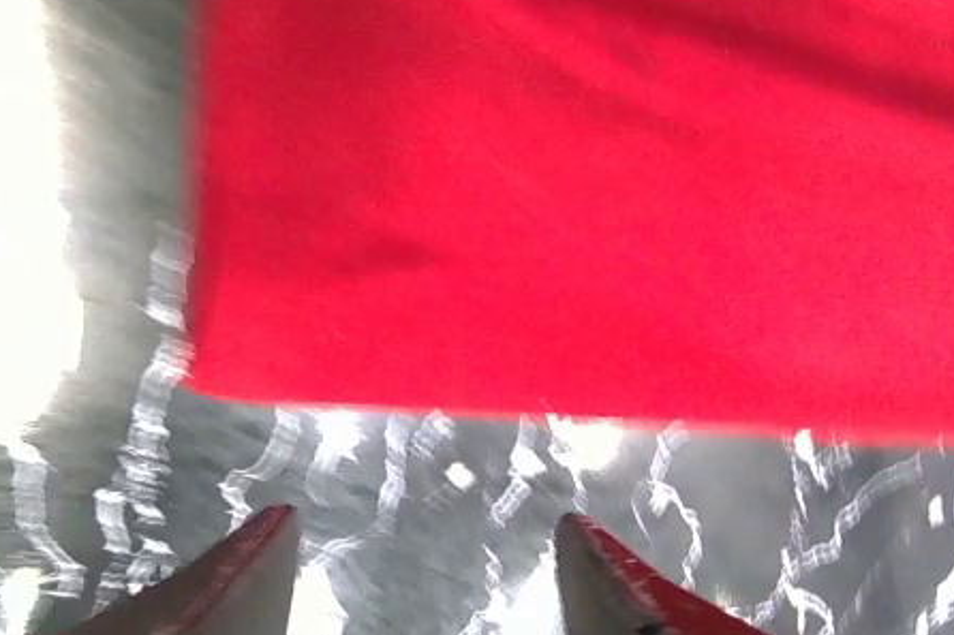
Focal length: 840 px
* **lateral correction for the red cloth @ (721, 161):** right
